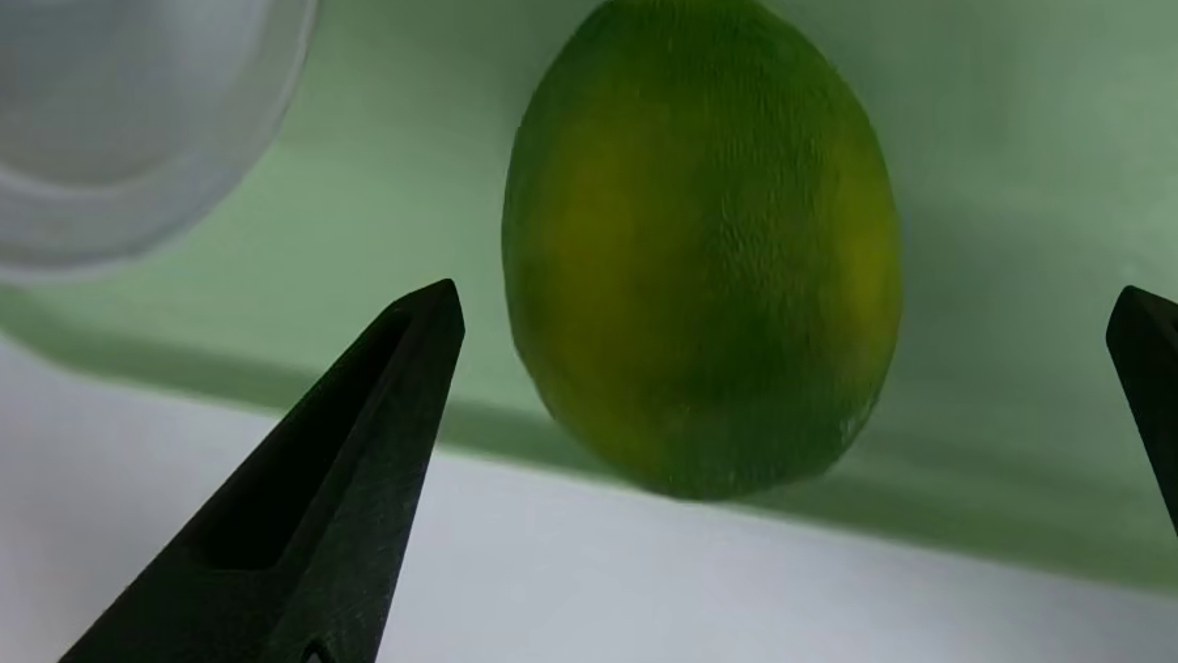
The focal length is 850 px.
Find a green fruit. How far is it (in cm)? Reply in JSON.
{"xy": [698, 198], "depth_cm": 11.2}
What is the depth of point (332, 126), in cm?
17.6
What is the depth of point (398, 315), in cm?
10.8
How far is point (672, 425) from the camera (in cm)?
12.4
